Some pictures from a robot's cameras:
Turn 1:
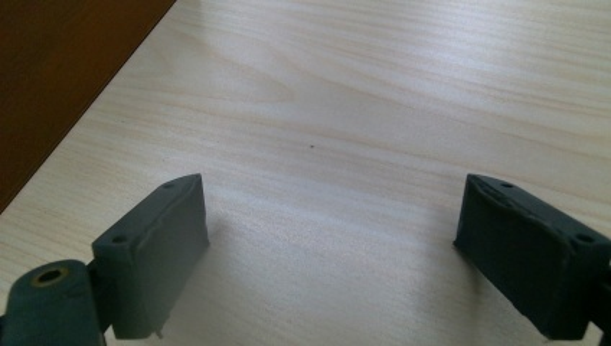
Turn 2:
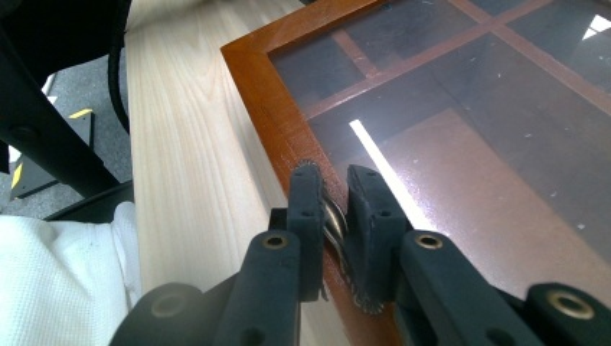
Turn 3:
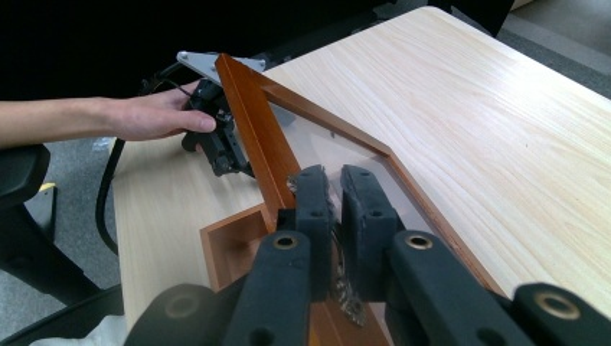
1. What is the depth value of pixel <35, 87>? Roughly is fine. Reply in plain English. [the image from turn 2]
322 mm, roughly.
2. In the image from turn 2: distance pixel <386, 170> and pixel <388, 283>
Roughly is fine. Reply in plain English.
Estimated: 101 mm.
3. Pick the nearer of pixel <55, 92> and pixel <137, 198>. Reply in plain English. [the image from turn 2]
Pixel <137, 198> is in front.
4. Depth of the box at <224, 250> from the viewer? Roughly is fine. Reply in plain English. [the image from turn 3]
325 mm from the camera.
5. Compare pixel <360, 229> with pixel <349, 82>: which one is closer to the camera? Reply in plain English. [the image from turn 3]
Pixel <360, 229>, I think.
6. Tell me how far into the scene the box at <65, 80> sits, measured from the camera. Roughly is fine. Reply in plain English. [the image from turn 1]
About 120 mm from the camera.
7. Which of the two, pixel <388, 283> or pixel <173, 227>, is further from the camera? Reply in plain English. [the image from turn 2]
I think pixel <173, 227>.
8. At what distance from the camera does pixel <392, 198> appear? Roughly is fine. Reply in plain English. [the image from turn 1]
113 mm, roughly.
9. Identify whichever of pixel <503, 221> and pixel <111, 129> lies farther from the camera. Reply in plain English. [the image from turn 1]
The farther one is pixel <111, 129>.
